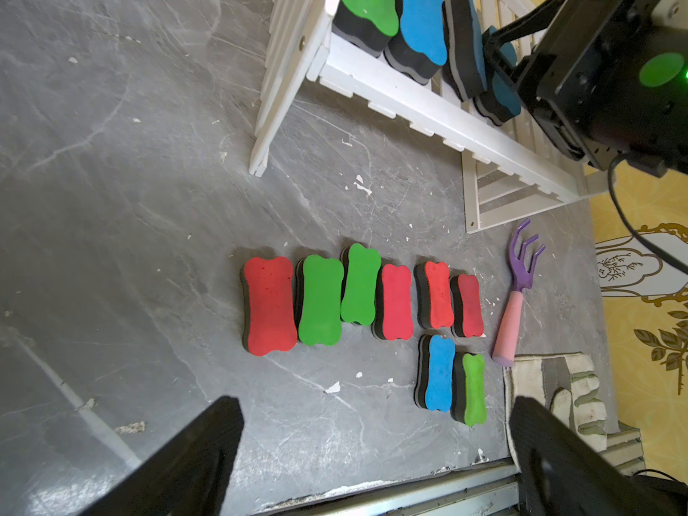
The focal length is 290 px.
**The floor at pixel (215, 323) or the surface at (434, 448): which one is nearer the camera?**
the floor at pixel (215, 323)

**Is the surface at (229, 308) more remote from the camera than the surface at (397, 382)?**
nope

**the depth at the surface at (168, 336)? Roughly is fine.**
about 0.22 metres

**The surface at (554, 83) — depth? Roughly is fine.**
about 0.14 metres

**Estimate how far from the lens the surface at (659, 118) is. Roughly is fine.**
about 0.12 metres

